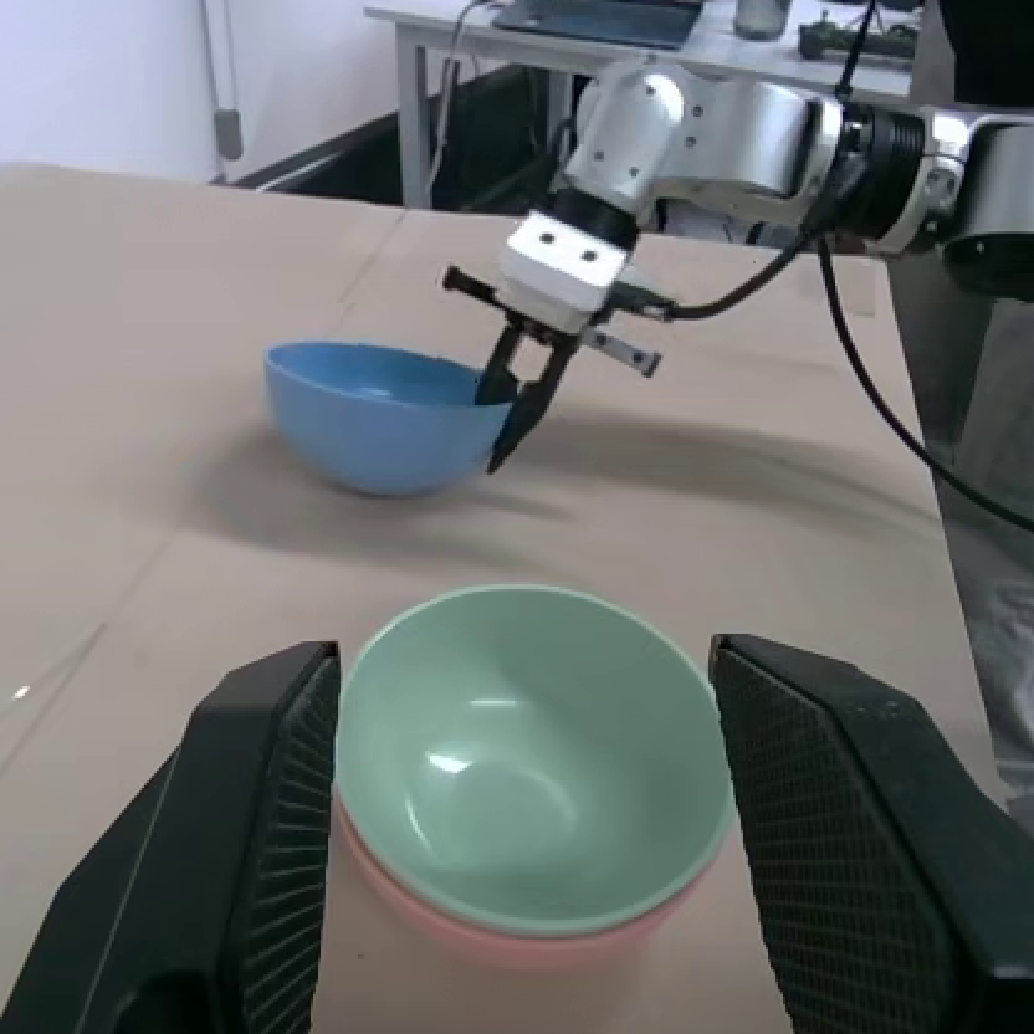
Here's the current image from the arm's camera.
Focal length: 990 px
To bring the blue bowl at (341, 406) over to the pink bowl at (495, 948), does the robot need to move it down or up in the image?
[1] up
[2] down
2
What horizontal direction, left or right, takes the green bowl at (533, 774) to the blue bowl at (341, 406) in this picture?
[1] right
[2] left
2
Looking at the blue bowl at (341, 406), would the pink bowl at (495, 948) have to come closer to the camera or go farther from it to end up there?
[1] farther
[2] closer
1
